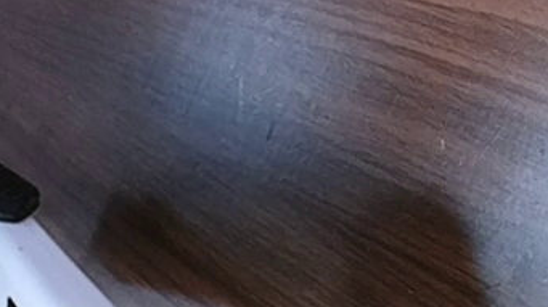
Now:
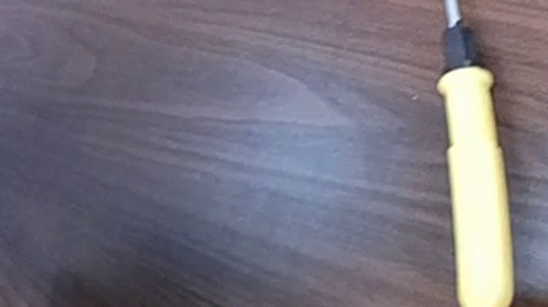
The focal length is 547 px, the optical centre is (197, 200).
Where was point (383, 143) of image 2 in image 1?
out of view
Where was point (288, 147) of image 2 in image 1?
[531, 56]
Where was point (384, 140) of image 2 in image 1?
out of view
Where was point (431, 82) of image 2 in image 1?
out of view
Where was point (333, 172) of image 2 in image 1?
out of view
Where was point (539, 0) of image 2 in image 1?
out of view
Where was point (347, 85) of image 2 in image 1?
out of view
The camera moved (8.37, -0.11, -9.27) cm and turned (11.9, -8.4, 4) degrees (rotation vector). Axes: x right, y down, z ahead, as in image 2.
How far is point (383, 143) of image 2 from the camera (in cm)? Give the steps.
In image 1: out of view, so can't triangulate
Depth ≈ 19.8 cm
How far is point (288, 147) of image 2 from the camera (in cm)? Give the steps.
In image 1: (531, 56)
Lens distortion: too large to triangulate
Depth ≈ 22.7 cm
